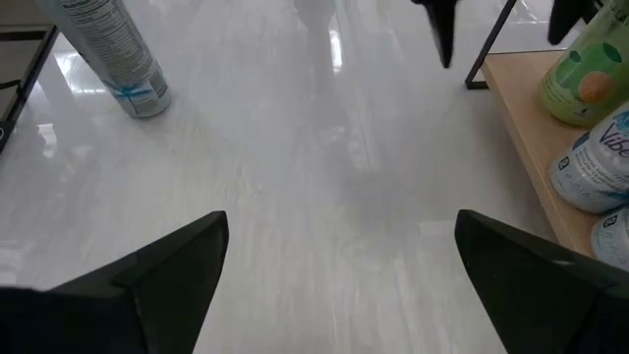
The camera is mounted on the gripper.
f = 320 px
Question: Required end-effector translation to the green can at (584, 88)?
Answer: Right: 8.5 in, up: 1.3 in and forward: 7.1 in

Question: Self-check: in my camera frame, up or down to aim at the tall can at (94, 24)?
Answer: Up

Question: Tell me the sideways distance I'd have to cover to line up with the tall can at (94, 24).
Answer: Left: 7.4 in

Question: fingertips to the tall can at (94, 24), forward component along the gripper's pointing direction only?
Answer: 7.3 in

